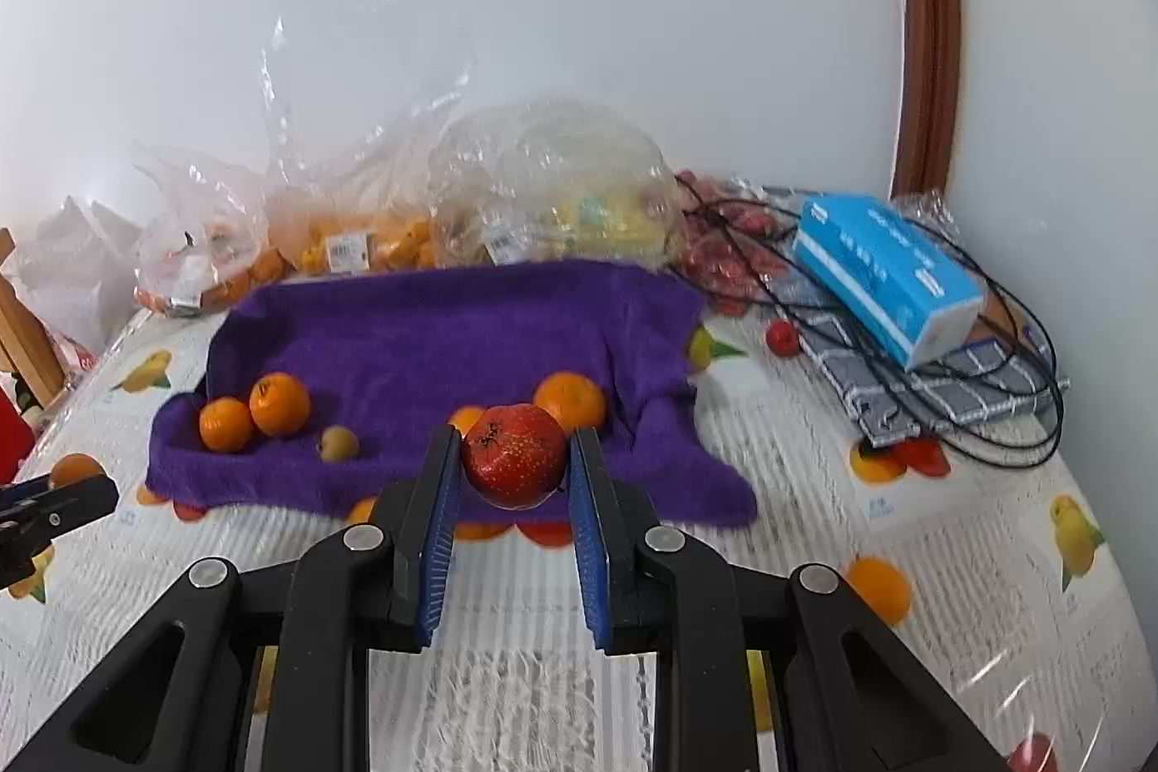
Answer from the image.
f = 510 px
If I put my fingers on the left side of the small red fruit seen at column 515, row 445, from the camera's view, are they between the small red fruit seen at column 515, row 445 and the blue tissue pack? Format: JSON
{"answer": "no"}

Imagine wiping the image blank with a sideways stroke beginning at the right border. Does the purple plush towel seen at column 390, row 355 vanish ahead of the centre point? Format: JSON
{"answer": "no"}

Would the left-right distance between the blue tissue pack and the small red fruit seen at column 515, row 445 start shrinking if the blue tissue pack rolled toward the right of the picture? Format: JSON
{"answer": "no"}

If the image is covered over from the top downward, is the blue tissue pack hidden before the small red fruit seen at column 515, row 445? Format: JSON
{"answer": "yes"}

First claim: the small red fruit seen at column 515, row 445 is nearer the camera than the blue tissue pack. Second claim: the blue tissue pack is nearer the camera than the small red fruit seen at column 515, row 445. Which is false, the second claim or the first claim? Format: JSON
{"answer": "the second claim"}

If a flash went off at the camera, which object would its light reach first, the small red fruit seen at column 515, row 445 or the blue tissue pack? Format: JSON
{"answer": "the small red fruit"}

